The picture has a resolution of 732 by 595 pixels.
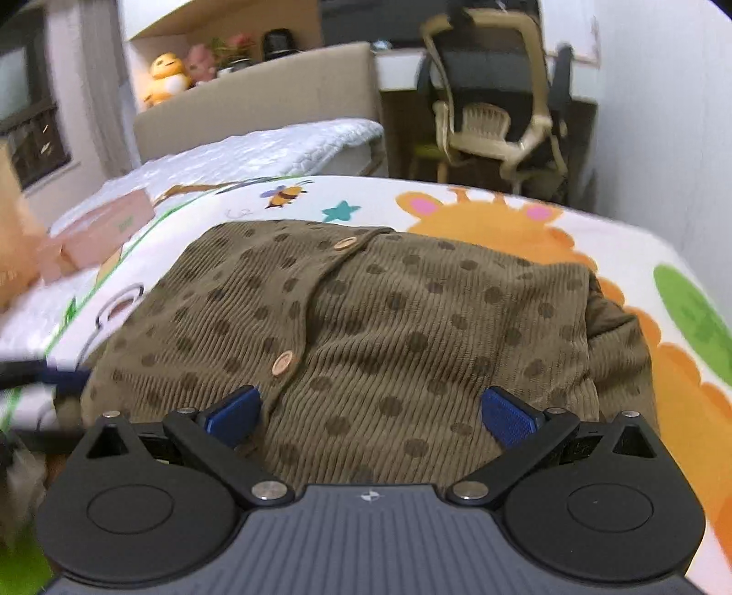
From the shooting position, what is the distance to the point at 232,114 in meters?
1.262

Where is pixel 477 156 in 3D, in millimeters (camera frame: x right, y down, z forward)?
(374, -529, 1038)

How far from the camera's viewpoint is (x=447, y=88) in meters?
1.018

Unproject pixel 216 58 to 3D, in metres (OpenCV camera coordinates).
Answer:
(-0.848, -1.399, 1.353)

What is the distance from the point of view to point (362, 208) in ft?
1.183

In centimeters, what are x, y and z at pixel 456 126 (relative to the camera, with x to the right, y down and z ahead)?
(31.7, -66.5, 106.6)

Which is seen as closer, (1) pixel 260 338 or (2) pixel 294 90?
(1) pixel 260 338

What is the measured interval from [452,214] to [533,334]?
20.5 centimetres

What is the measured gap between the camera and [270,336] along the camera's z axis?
156mm

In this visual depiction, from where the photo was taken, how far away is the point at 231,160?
2.691ft

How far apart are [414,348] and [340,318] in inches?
1.51

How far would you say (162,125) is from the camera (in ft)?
4.462

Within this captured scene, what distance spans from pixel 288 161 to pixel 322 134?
267mm

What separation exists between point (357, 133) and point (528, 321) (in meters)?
1.000

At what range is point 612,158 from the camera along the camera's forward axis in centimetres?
90.6

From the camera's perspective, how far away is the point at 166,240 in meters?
0.392

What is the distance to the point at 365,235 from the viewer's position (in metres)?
0.192

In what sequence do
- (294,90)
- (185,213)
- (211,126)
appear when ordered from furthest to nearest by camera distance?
1. (211,126)
2. (294,90)
3. (185,213)

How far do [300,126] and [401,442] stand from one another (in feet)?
4.257

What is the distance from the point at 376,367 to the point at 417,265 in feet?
0.202

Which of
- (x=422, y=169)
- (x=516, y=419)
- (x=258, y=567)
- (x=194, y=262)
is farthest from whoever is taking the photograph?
(x=422, y=169)

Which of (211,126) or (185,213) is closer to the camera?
(185,213)

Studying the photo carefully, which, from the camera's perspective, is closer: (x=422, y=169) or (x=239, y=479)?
(x=239, y=479)
